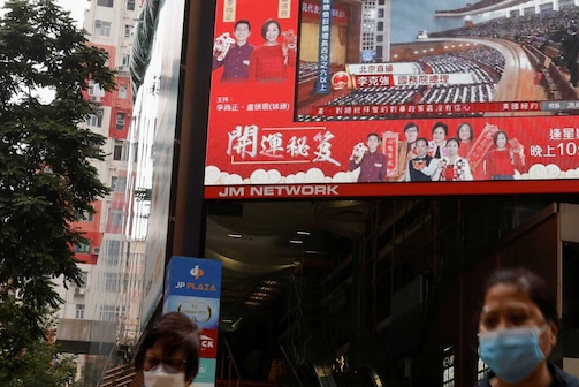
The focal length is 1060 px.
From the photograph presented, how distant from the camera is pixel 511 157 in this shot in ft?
54.9

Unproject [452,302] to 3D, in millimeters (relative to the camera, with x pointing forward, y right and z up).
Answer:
(19337, 2998, -1996)

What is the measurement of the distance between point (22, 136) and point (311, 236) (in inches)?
370

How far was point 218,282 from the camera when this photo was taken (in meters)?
13.5

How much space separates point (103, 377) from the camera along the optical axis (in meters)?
26.6

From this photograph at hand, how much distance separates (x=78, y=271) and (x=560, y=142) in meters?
9.66

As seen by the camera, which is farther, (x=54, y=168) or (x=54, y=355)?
(x=54, y=355)

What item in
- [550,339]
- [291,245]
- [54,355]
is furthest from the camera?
[54,355]

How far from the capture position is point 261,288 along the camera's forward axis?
33.3 metres

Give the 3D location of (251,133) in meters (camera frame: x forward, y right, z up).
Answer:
(17.35, -0.62, 0.99)

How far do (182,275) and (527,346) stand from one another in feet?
35.1

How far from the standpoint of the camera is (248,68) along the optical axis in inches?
701

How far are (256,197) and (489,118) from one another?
3.95 metres

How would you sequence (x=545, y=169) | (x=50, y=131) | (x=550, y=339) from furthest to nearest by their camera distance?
(x=50, y=131)
(x=545, y=169)
(x=550, y=339)

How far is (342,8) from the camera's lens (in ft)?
59.7

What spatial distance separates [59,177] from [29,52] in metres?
2.84

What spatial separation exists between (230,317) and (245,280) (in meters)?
3.80

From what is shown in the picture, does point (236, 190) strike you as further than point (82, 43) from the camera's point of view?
No

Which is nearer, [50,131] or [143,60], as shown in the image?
[50,131]

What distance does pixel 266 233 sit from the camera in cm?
2643

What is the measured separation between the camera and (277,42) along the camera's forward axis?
58.7 feet

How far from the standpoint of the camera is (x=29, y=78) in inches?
842

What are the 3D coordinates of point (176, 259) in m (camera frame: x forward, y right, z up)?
(13.19, -1.41, -0.83)
